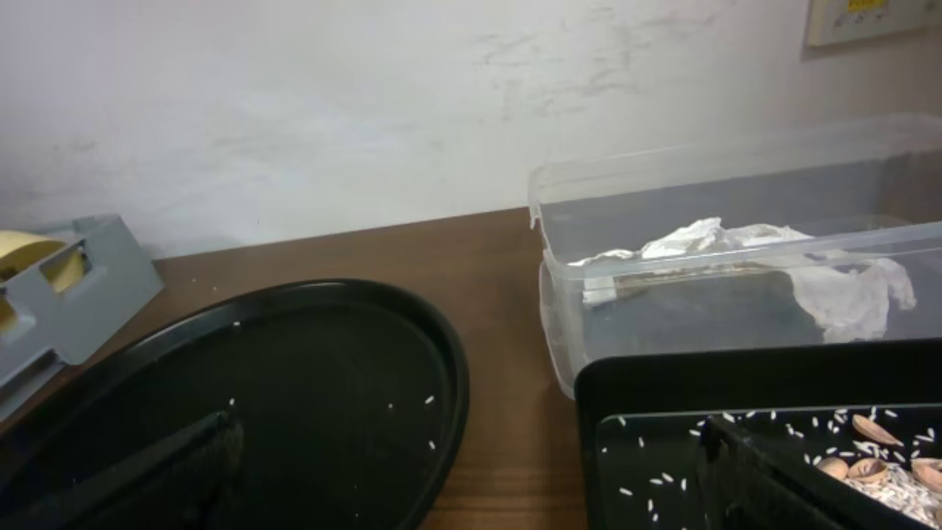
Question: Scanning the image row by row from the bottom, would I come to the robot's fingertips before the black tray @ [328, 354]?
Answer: yes

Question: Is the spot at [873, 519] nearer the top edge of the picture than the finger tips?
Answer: no

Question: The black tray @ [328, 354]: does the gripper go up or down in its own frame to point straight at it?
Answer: down

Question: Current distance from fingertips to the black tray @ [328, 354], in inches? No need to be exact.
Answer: 13 in

